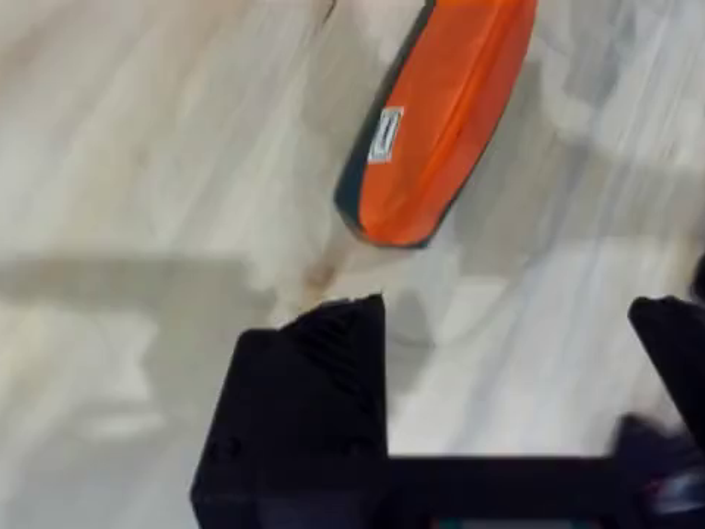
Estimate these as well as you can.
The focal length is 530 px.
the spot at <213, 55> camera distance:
36.6 centimetres
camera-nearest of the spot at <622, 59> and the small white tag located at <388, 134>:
The small white tag located at <388, 134>
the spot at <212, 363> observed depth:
34.4 centimetres
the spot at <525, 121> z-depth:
44.2 centimetres
